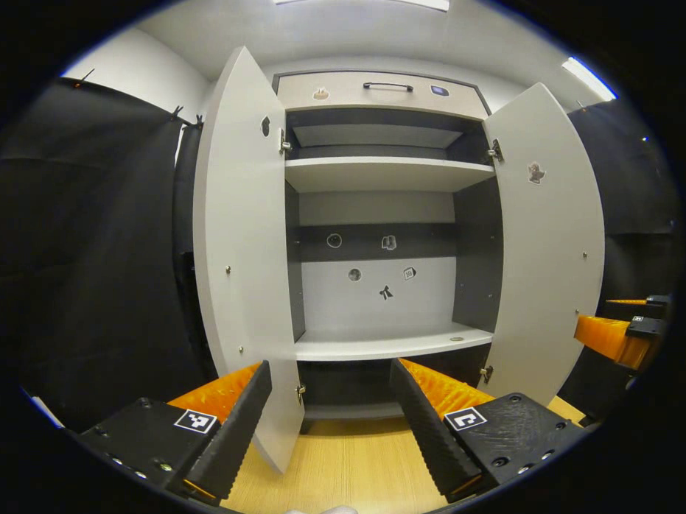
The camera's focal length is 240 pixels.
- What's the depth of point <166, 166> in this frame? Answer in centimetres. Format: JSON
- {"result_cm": 71.3}
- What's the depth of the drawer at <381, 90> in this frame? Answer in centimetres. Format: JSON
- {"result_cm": 33.9}
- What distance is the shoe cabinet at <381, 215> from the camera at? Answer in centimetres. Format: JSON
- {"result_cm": 62.1}
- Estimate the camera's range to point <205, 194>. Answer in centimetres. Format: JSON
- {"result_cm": 15.9}
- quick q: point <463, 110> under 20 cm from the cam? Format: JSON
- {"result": false}
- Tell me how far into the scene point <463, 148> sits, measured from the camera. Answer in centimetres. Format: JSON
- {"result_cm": 49.3}
